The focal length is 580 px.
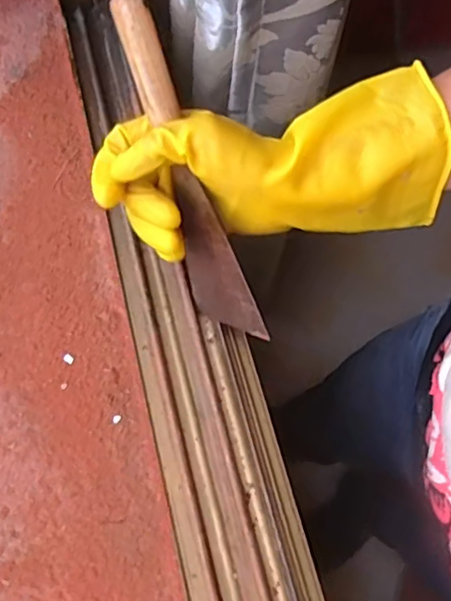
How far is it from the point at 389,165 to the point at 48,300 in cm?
27.1

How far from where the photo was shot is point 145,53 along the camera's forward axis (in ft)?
1.048

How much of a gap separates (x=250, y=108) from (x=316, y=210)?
311 mm

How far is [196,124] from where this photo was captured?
12.65 inches

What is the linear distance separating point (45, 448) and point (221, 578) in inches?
5.71

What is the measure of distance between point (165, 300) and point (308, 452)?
0.733 m

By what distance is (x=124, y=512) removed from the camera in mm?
400

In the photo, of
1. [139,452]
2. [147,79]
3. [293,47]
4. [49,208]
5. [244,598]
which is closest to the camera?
[147,79]

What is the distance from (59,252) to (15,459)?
15.6cm

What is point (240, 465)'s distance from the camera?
393 millimetres

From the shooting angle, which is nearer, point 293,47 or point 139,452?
point 139,452

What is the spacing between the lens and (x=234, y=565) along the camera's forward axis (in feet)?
1.245

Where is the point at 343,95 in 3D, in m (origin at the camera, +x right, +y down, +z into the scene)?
(0.072, -0.125, 0.342)

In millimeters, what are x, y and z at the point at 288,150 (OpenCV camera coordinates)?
(38, -90, 337)

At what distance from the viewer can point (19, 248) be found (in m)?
0.463

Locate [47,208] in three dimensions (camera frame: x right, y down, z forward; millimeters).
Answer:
(-148, -77, 476)

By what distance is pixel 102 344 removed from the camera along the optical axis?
0.438m

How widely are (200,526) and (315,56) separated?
1.448ft

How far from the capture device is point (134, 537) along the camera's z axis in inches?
15.55

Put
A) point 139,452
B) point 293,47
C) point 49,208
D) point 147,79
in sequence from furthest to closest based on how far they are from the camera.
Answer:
point 293,47 → point 49,208 → point 139,452 → point 147,79

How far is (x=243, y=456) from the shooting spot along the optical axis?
1.293ft

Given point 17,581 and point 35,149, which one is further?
point 35,149

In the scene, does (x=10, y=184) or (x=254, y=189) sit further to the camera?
(x=10, y=184)
